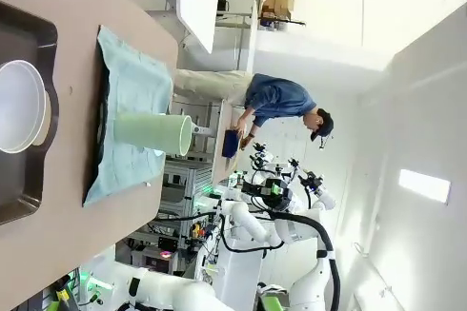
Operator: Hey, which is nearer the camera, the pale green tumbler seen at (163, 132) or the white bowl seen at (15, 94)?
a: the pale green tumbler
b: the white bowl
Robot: b: the white bowl
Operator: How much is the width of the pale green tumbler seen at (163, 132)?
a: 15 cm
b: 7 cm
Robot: b: 7 cm
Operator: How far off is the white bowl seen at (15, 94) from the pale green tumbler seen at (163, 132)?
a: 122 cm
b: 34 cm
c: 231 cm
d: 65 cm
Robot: b: 34 cm
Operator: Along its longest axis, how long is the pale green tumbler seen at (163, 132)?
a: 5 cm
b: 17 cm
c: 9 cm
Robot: b: 17 cm
